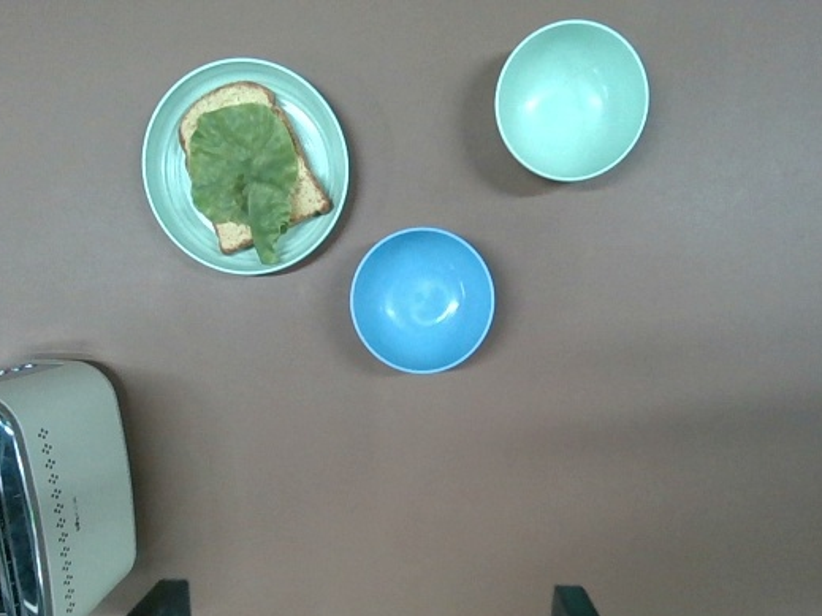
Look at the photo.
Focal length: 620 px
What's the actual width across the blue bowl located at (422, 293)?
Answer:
13 cm
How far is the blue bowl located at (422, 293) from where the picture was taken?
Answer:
61 cm
